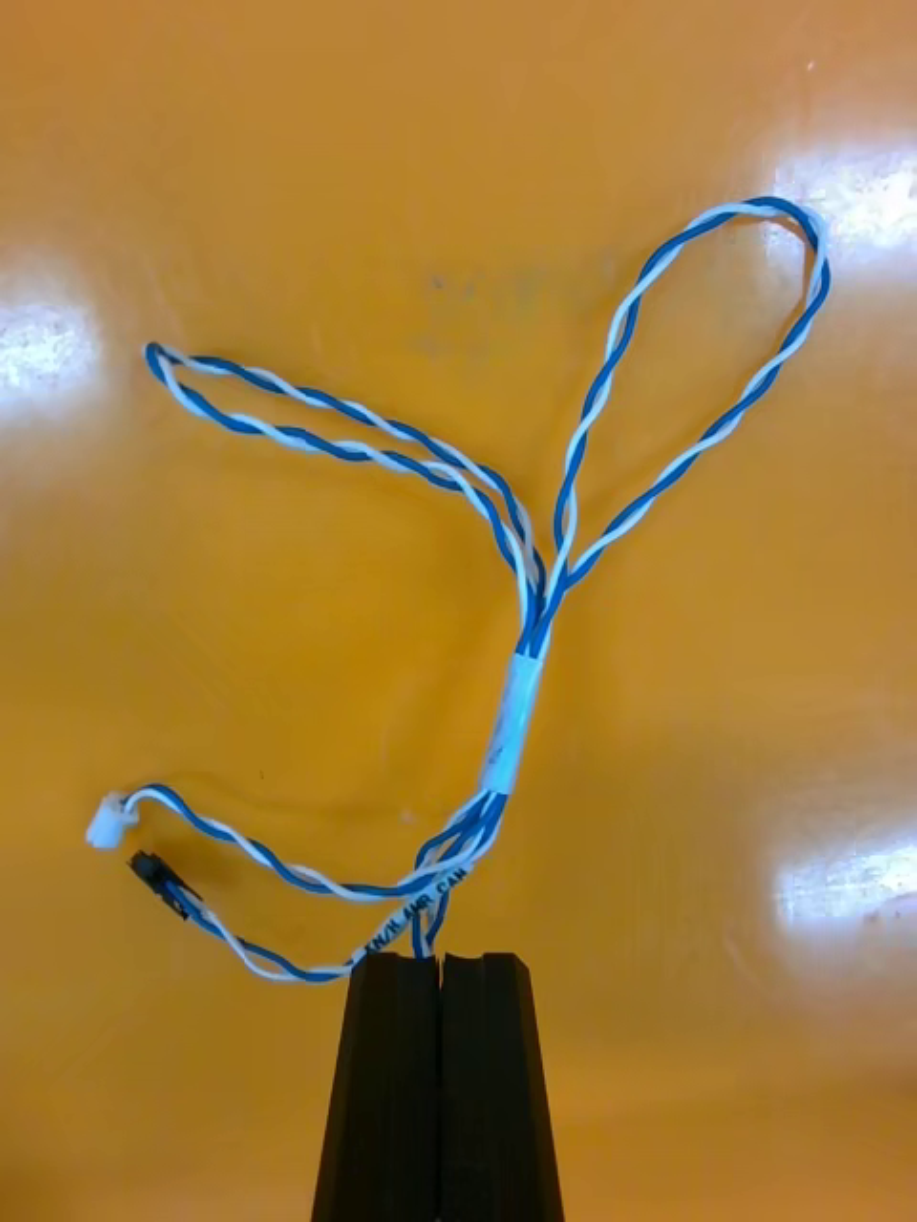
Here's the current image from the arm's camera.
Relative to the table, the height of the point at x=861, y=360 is 0 cm.
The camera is 12 cm above the table.
